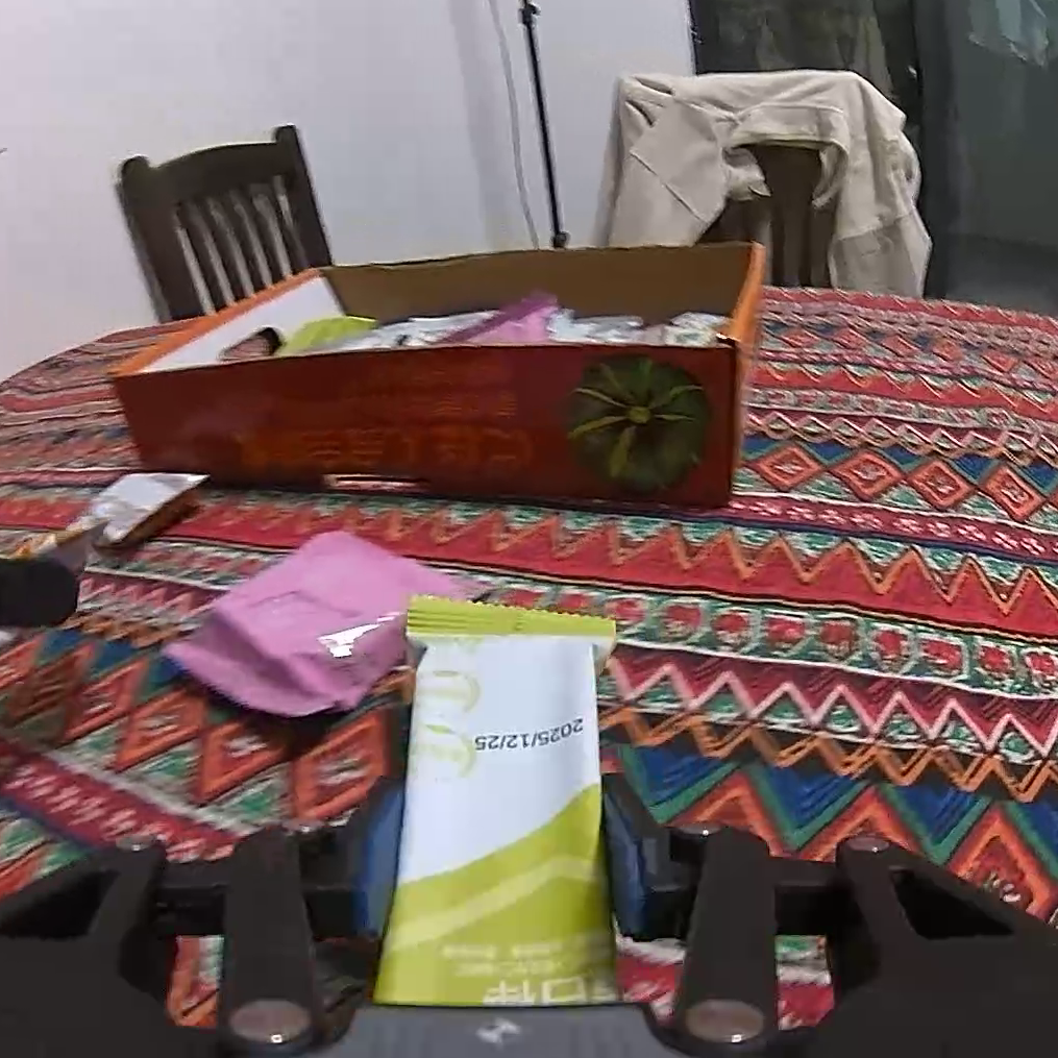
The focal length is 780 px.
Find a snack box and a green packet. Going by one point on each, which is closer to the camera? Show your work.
Snack box: pixel (630, 424), depth ≈ 29.2 cm
Green packet: pixel (501, 895), depth ≈ 11.1 cm
Compare the depths: 11.1 < 29.2
Closer to the camera: green packet
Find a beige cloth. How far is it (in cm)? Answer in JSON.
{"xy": [682, 162], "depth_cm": 108.0}
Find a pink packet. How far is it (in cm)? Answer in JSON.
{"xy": [299, 641], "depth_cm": 23.1}
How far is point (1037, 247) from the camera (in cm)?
179.5
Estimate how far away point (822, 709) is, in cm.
20.6
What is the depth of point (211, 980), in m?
0.16
